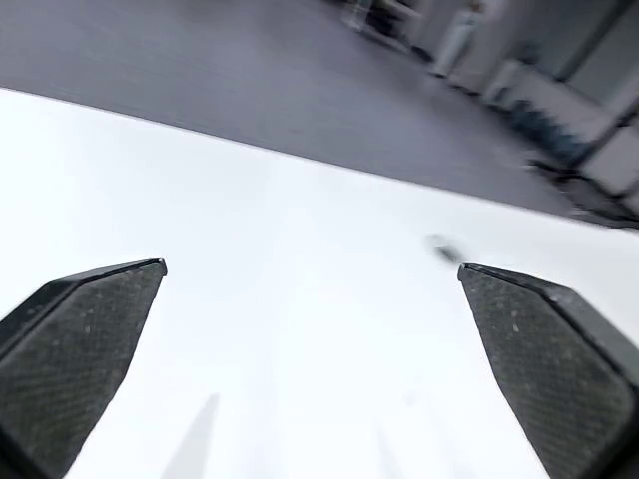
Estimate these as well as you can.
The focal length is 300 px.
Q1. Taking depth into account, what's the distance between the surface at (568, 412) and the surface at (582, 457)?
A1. Straight line: 0.008 m.

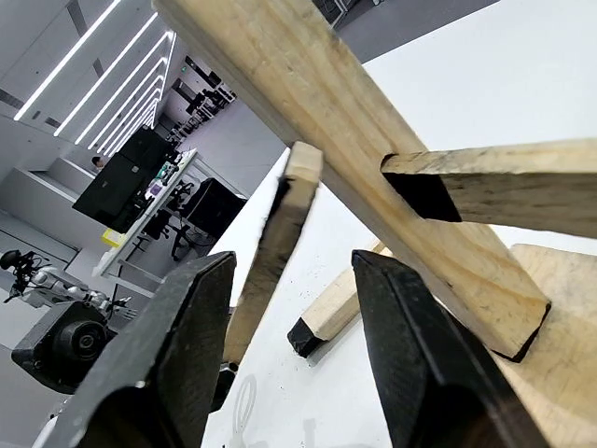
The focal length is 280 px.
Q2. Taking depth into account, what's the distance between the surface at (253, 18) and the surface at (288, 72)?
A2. Straight line: 0.018 m.

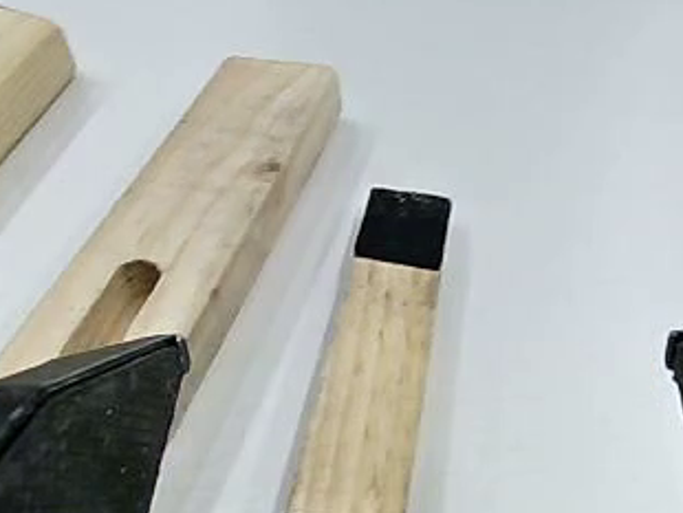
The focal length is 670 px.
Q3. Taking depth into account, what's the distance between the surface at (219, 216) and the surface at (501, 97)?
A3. Straight line: 0.124 m.

